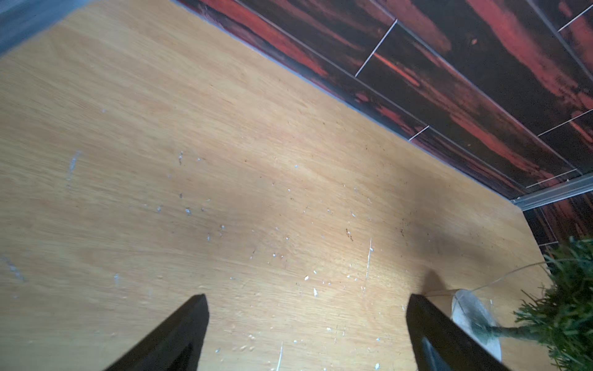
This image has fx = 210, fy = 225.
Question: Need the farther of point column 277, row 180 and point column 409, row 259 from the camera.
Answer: point column 409, row 259

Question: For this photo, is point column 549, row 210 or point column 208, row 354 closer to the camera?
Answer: point column 208, row 354

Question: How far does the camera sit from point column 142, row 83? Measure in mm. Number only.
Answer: 257

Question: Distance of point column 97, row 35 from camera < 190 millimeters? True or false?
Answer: false

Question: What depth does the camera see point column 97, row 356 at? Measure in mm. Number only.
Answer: 150

